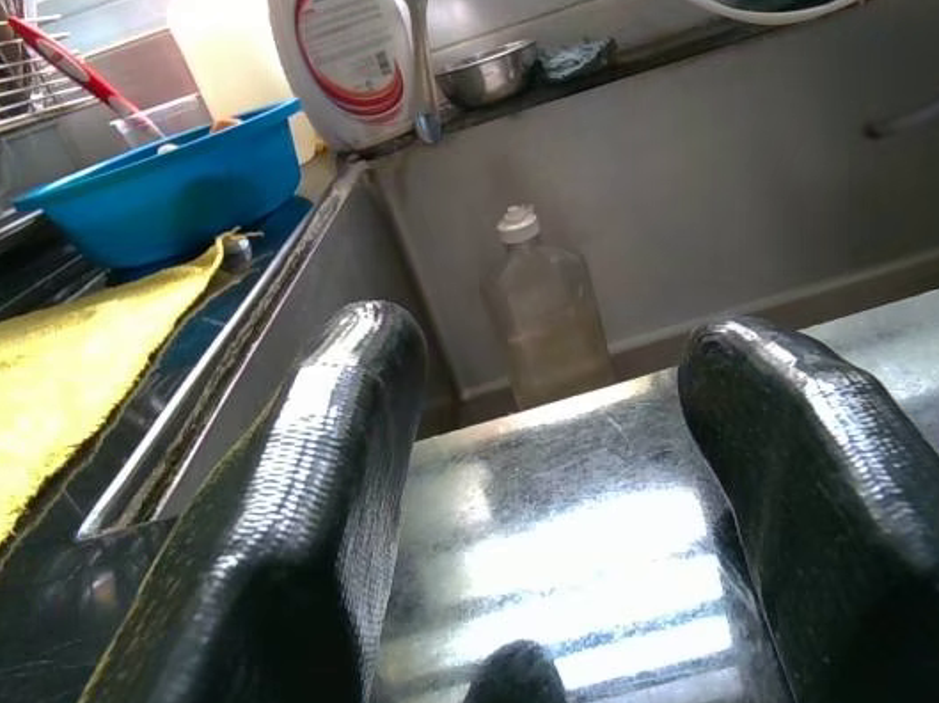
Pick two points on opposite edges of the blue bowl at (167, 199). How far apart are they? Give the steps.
Physical span ≈ 13.2 cm
Edges: (67, 233), (295, 158)
Span in the image = √((295 − 67)² + (233 − 158)²) = 240 px
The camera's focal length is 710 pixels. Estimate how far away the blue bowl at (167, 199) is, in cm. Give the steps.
Depth = focal length × physical span / span in the image = 710 × 13.2 / 240 = 39.0 cm
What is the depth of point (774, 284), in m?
0.626
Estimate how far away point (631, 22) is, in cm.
56.1
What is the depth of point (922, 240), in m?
0.616
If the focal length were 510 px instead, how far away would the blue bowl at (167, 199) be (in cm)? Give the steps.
Depth = focal length × physical span / span in the image = 510 × 13.2 / 240 = 28.1 cm
